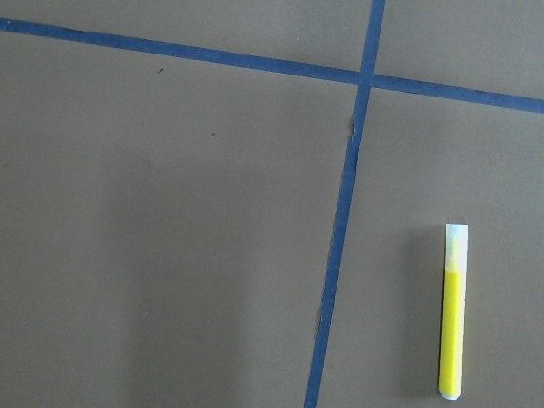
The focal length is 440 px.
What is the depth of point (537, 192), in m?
0.341
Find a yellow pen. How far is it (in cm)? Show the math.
Pixel: (455, 265)
Endpoints: (449, 399), (457, 224)
Size in pixels = √((457 − 449)² + (399 − 224)²) = 175 px
Real size ≈ 13.5 cm
Distance = focal length × real size ÷ size in pixels = 440 × 13.5 ÷ 175 = 33.9 cm
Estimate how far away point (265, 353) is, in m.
0.348
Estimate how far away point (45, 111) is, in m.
0.350
